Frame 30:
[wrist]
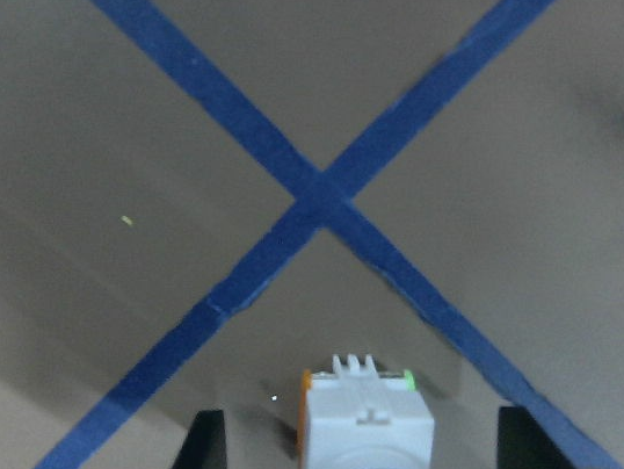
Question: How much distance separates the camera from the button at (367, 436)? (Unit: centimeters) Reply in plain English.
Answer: Looks like 13.2 centimeters.

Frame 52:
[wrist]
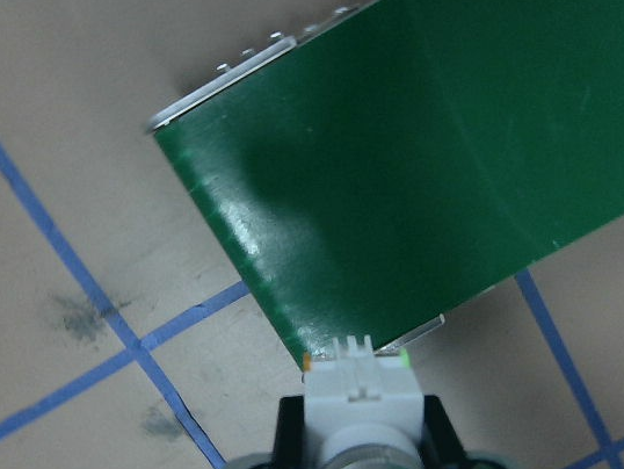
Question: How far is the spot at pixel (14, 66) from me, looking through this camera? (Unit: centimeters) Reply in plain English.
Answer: Depth: 31.0 centimeters.

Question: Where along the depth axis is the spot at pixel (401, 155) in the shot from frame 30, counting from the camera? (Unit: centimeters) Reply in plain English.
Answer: About 14.6 centimeters from the camera.

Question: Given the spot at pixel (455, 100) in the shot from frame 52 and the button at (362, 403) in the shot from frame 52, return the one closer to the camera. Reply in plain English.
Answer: Pretty sure it's the button at (362, 403) in the shot from frame 52.

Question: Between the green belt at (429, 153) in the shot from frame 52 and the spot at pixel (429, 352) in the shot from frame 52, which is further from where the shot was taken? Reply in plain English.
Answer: It's the spot at pixel (429, 352) in the shot from frame 52.

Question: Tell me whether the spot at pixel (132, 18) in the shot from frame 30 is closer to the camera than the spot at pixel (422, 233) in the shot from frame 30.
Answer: yes

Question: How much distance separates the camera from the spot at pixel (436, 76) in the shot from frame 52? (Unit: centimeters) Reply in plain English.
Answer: Somewhere near 25.0 centimeters.

